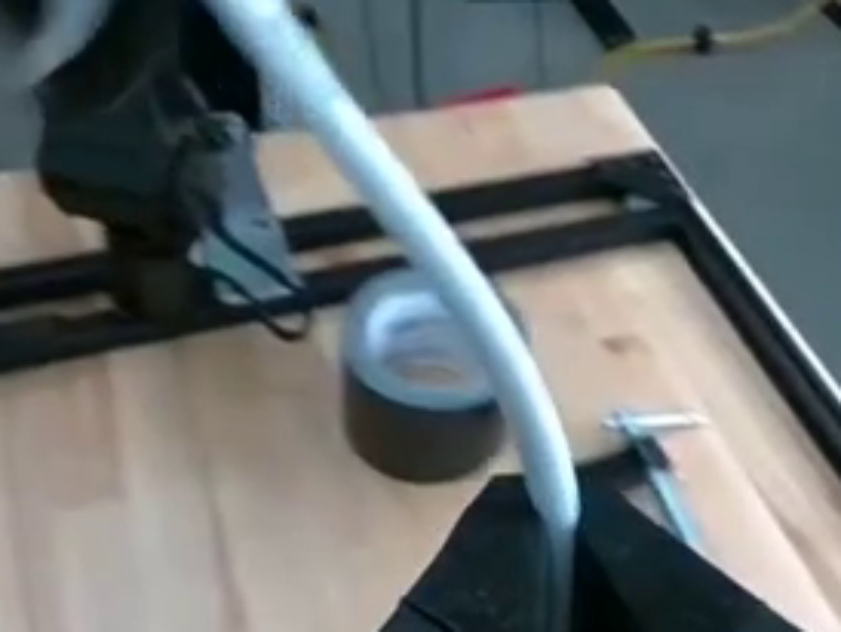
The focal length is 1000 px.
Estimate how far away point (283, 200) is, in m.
0.724
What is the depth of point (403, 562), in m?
0.546
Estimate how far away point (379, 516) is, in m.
0.563
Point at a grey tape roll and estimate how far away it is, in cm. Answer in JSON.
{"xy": [422, 412], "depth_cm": 53.0}
